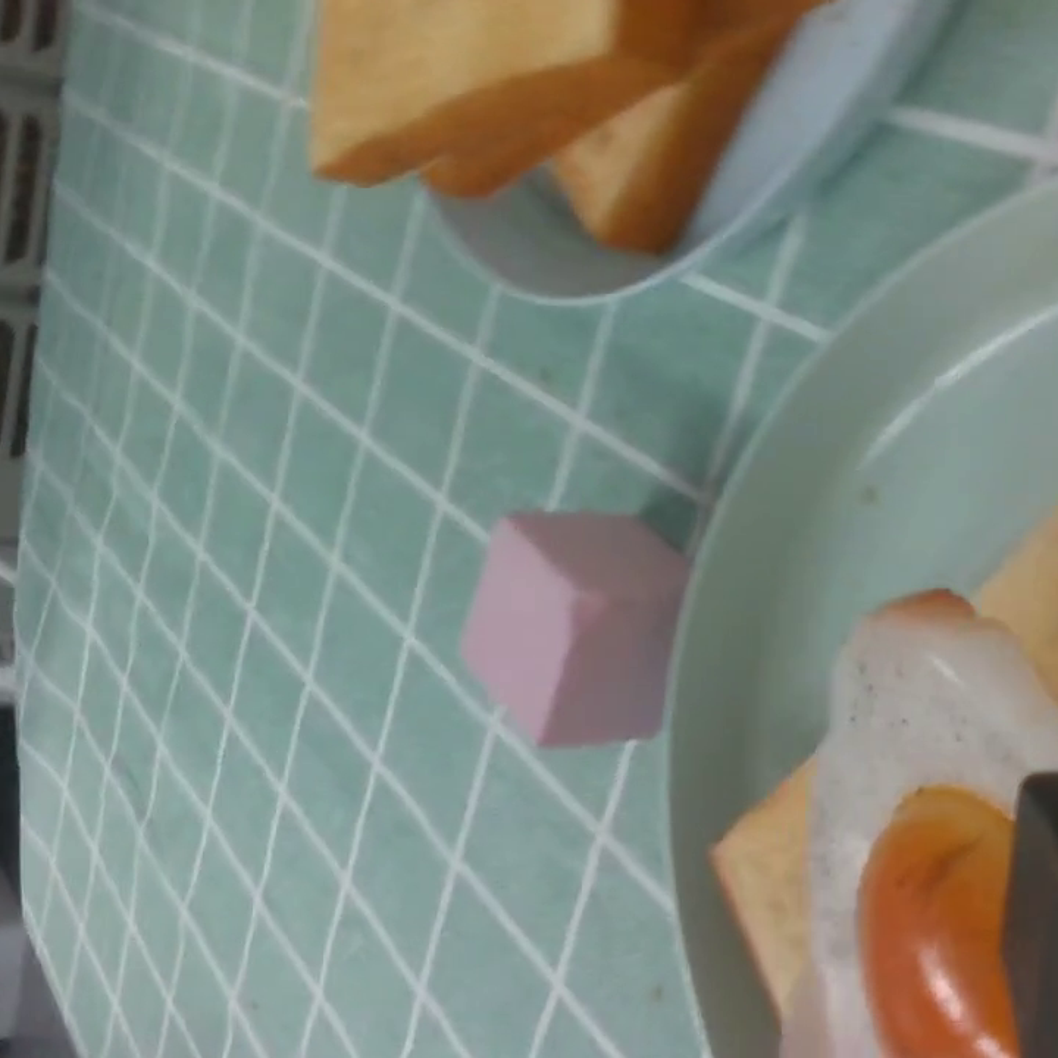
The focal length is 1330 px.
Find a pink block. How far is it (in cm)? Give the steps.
Position in the image: (585, 578)
Edges: (550, 744), (592, 514)
Apparent size = √((592 - 550)² + (744 - 514)²) = 234 px
Physical size ≈ 4.7 cm
Depth = focal length × physical size / apparent size = 1330 × 4.7 / 234 = 26.7 cm
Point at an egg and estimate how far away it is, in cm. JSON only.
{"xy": [951, 725], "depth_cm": 13.4}
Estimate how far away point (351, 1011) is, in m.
0.393
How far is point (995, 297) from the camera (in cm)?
20.9
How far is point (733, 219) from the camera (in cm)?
25.3
